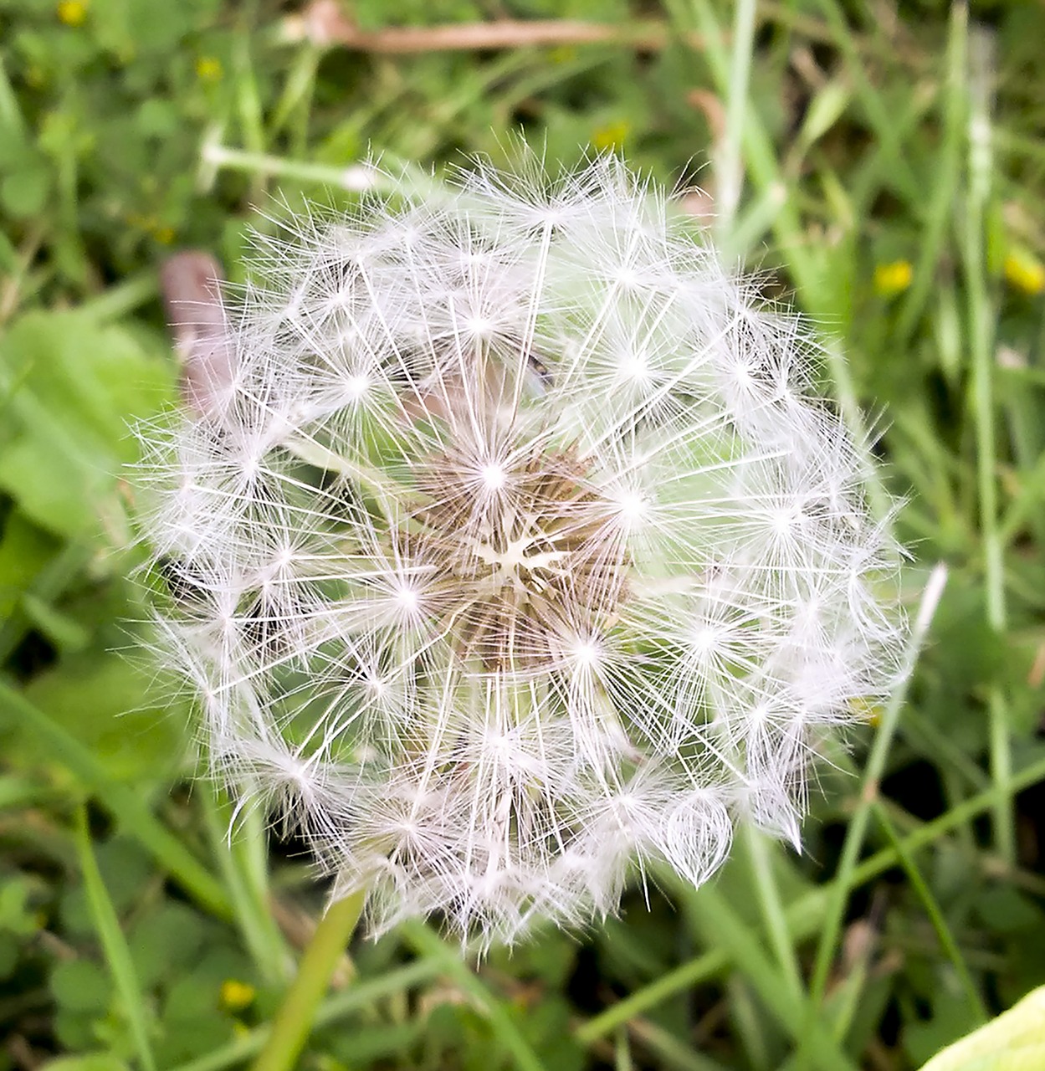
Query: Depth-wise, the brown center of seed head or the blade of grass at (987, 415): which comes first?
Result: brown center of seed head
